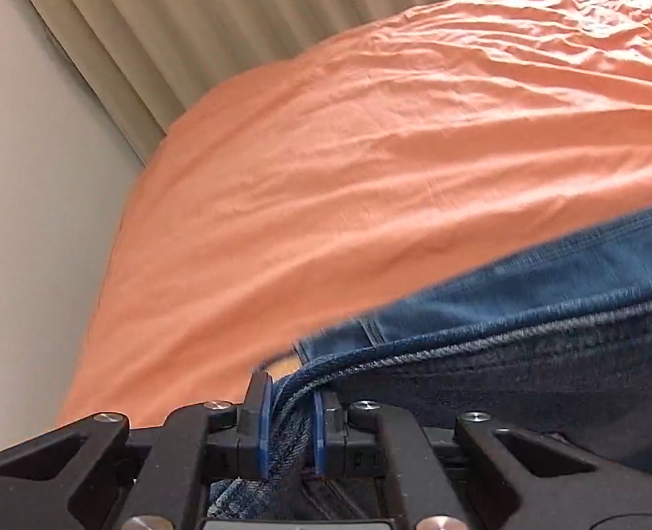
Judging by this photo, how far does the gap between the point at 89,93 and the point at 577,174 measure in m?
1.649

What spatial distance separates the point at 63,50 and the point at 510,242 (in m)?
1.689

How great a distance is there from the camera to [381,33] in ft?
3.342

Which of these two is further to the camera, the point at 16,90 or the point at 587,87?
the point at 16,90

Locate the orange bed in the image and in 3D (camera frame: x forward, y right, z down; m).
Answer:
(429, 117), at (0.697, 0.151, -0.213)

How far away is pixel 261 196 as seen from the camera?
2.340 feet

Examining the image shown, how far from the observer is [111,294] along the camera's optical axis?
713mm

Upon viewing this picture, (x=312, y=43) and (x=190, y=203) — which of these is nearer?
(x=190, y=203)

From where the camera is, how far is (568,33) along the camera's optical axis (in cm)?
70.4

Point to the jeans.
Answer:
(597,298)

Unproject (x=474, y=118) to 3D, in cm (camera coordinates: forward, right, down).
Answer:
(64.2, 20.4, -19.9)

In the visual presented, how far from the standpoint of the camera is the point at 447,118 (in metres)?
0.672

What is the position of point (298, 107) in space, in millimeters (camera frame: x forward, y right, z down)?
(890, -48, -288)

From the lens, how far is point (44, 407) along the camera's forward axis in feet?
3.214

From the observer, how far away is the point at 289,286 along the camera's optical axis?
21.70 inches

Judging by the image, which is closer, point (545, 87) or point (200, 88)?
point (545, 87)

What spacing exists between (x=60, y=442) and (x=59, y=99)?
166.4cm

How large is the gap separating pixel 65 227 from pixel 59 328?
12.23 inches

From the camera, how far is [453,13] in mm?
960
